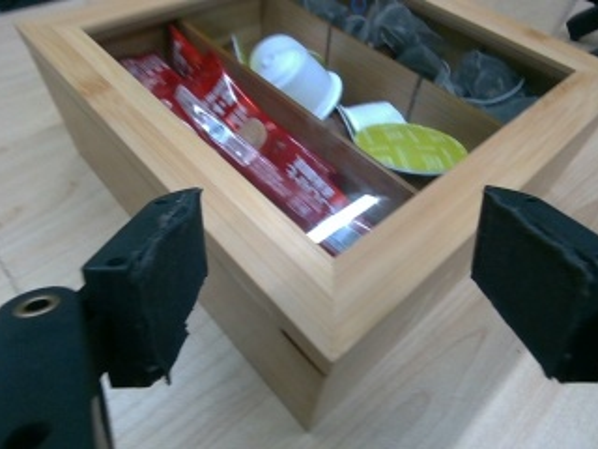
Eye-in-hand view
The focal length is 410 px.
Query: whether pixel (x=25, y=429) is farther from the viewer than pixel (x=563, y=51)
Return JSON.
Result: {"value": false}
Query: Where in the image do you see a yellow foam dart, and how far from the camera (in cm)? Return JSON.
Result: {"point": null, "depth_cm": null}
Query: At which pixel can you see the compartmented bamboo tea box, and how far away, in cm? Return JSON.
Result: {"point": [385, 272], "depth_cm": 13.3}
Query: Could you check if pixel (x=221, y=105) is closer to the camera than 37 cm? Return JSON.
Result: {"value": true}
